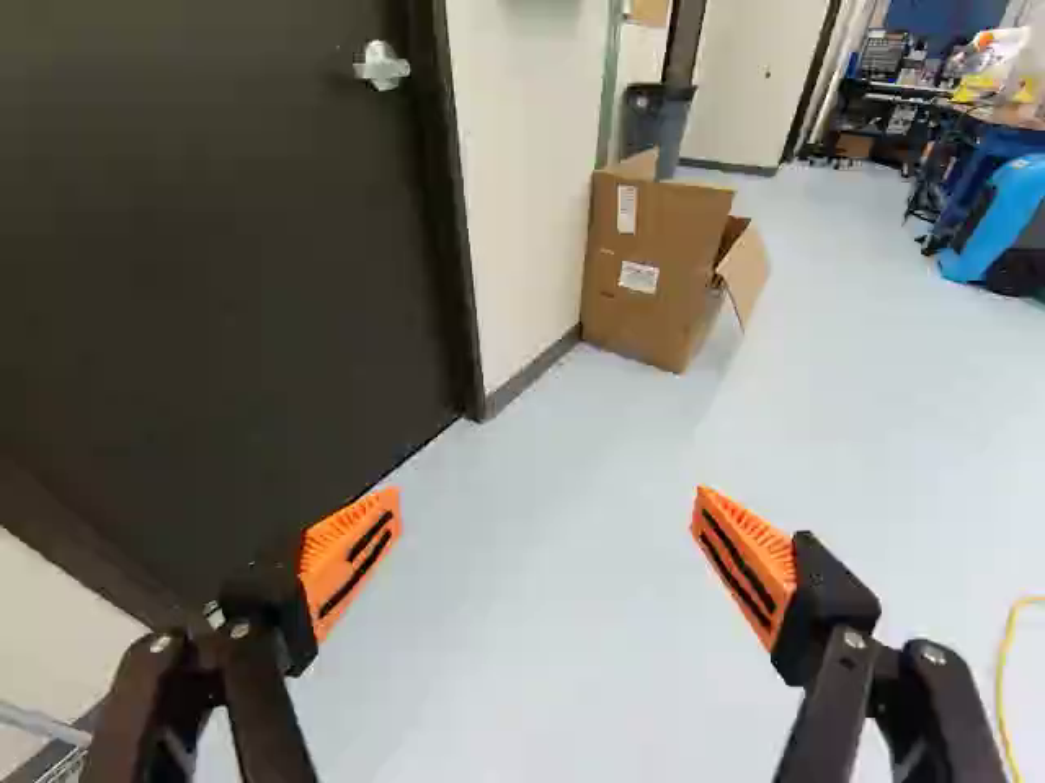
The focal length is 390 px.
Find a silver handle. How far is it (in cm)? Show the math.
Position in the image: (382, 69)
Endpoints: (362, 53), (400, 79)
Span in pixels = sqrt((400 - 362)^2 + (79 - 53)^2) = 46 px
Physical span: about 8.5 cm
Distance from the camera = focal length * physical span / span in pixels = 390 * 8.5 / 46 = 72.1 cm
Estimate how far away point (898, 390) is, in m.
1.475
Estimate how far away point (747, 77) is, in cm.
416.9
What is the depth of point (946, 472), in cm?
116.2
